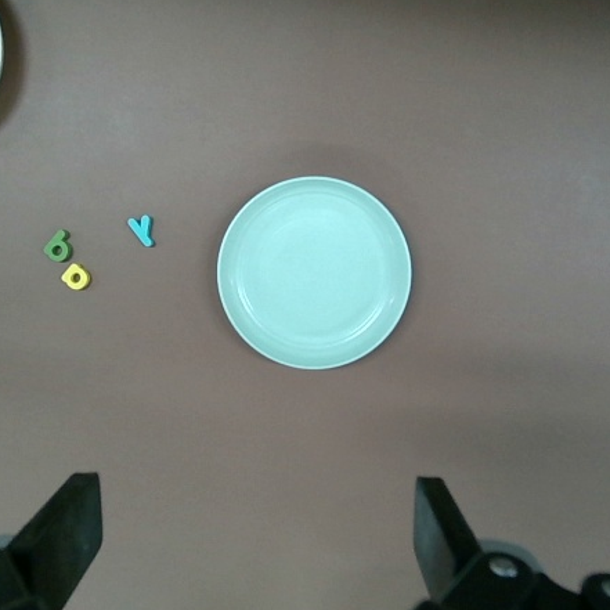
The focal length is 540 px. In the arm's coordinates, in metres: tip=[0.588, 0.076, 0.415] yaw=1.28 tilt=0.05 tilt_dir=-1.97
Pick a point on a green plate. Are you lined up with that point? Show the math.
Green plate: pixel (314, 260)
Spot straight below the gripper: (304, 307)
Error right in the image ≈ 0.011 m
Error up in the image ≈ 0.050 m
Image right, in the arm's axes = (cos(yaw), sin(yaw)) = (cos(1.28), sin(1.28)) = (0.287, 0.958)
Image up, in the arm's axes = (-sin(yaw), cos(yaw)) = (-0.958, 0.287)
Move = error right × image right + error up × image up = 0.011 × (0.287, 0.958) + 0.050 × (-0.958, 0.287) = (-0.045, 0.025) m
Goal = tip + move = (0.588, 0.076) + (-0.045, 0.025) = (0.543, 0.101) m
Distance to move = √((-0.045)² + 0.025²) = 0.051 m
Lined up (within 0.02 m)? 0.051 ≥ 0.02, so no
